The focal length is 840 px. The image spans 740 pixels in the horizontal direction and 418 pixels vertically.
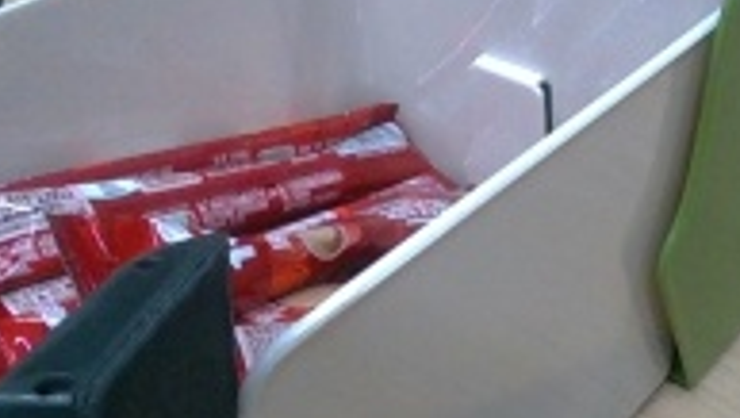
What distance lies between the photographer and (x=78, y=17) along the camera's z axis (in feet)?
0.685

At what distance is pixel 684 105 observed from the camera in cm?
15.5

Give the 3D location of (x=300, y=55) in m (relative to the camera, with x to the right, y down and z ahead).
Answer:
(-0.020, -0.045, 0.254)

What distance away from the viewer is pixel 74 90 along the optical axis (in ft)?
0.702

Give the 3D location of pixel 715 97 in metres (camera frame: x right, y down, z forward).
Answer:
(0.066, -0.021, 0.156)

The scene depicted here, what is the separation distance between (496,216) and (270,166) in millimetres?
116

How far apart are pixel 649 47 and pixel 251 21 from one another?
111 millimetres

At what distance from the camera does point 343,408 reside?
0.387 ft

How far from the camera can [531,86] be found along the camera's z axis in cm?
21.6

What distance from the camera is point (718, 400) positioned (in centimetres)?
22.2

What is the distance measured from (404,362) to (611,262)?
59 mm

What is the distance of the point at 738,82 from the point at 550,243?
0.184ft

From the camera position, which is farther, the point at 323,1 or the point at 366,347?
the point at 323,1

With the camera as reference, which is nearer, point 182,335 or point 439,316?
point 182,335

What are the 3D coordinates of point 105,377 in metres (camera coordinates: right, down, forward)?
(-0.020, 0.013, 0.066)

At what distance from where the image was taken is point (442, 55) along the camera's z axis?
9.48 inches

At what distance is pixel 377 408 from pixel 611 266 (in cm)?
6.4

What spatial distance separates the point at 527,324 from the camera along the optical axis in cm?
14.8

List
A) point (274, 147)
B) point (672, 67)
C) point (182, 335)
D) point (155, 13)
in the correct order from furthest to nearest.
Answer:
point (274, 147)
point (155, 13)
point (672, 67)
point (182, 335)

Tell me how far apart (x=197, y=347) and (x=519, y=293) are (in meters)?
0.071

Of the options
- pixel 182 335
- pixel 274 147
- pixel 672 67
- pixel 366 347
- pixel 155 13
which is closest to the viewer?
pixel 182 335

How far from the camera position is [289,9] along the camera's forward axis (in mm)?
246
